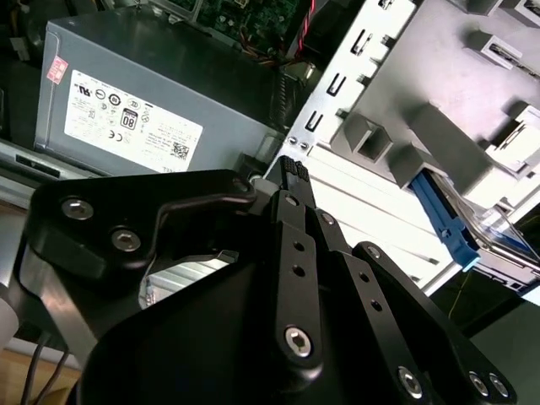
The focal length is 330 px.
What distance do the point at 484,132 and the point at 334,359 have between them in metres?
0.37

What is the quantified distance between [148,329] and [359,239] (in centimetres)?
41.6

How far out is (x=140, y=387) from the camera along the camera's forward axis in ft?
0.17

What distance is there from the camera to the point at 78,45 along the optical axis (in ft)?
0.58

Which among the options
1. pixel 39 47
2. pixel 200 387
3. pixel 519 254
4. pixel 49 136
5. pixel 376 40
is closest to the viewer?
pixel 200 387

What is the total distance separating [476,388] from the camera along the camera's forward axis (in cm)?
7.5

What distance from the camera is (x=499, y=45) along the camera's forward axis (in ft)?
0.93

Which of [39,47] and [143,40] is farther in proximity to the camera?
[39,47]

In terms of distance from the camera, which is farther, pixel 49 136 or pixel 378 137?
pixel 378 137

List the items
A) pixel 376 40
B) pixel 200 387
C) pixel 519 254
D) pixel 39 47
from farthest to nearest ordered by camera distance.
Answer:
pixel 39 47 → pixel 519 254 → pixel 376 40 → pixel 200 387

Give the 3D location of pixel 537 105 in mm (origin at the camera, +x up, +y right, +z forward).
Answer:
(96, 270, 332)

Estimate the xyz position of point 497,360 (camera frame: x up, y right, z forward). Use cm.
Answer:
(-80.3, 114.6, 165.6)

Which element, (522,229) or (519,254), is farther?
(522,229)

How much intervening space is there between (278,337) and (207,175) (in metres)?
0.06

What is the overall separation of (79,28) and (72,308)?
0.18 metres

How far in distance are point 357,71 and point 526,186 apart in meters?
0.35

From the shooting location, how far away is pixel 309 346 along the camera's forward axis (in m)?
0.07

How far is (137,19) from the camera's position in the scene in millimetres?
241

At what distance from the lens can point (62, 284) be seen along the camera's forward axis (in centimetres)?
6.7

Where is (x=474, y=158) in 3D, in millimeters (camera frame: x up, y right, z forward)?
(31, 151, 243)

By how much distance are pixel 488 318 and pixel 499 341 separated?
0.11 metres

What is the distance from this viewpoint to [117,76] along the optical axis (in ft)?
0.61

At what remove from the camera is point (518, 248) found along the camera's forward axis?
281 mm
